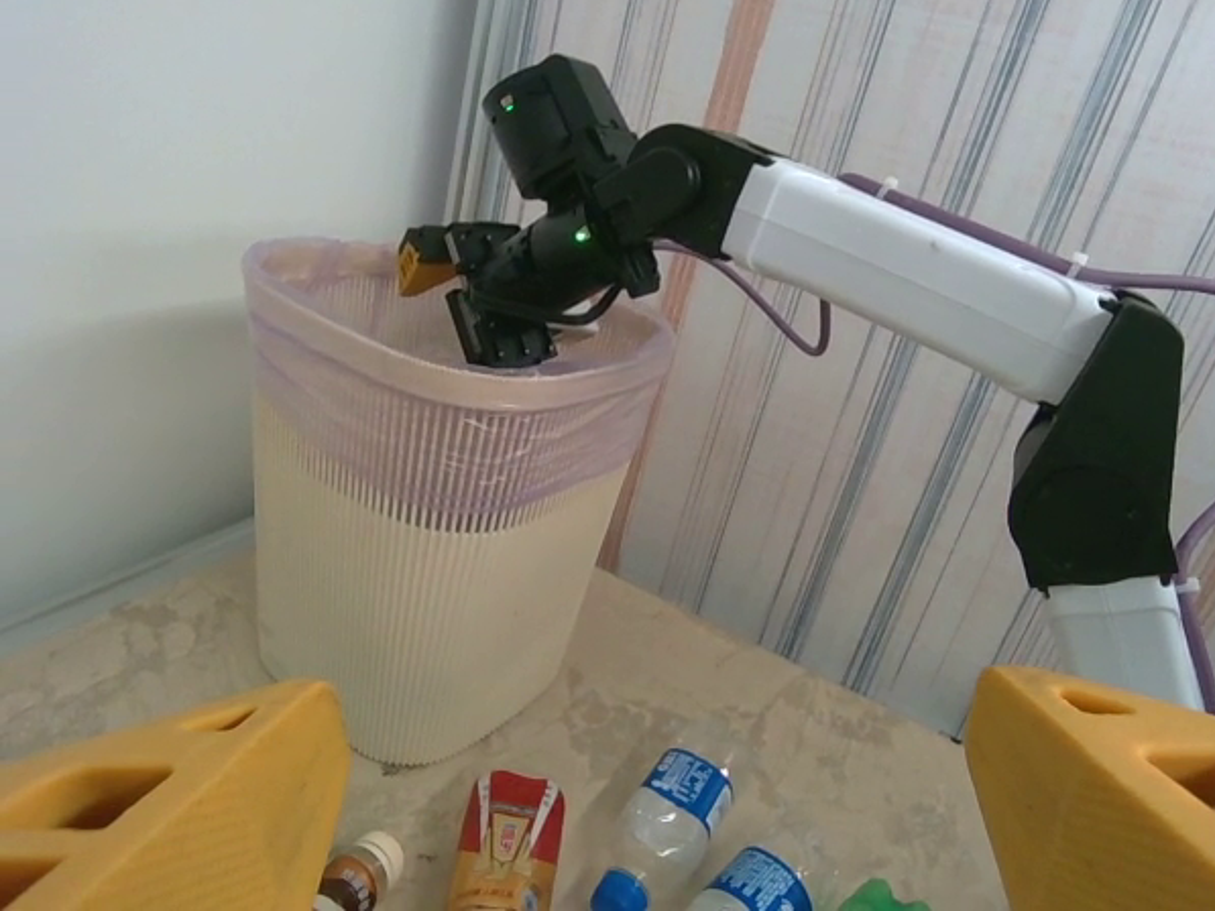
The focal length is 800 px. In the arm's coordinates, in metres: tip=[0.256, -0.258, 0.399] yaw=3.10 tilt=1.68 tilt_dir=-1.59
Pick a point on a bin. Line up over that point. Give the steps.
Bin: pixel (436, 493)
Where the gripper would land: below the image
Gap right in the image ≈ -0.088 m
Gap up in the image ≈ 0.326 m
Image right, in the arm's axes = (cos(yaw), sin(yaw)) = (cos(3.10), sin(3.10)) = (-0.999, 0.042)
Image up, in the arm's axes = (-sin(yaw), cos(yaw)) = (-0.042, -0.999)
Move = gap right × image right + gap up × image up = -0.088 × (-0.999, 0.042) + 0.326 × (-0.042, -0.999) = (0.074, -0.329) m
Goal = tip + move = (0.256, -0.258) + (0.074, -0.329) = (0.330, -0.587) m
Length of the move = √(0.074² + (-0.329)²) = 0.337 m
Lined up to begin with (within 0.02 m)? 0.337 ≥ 0.02, so no
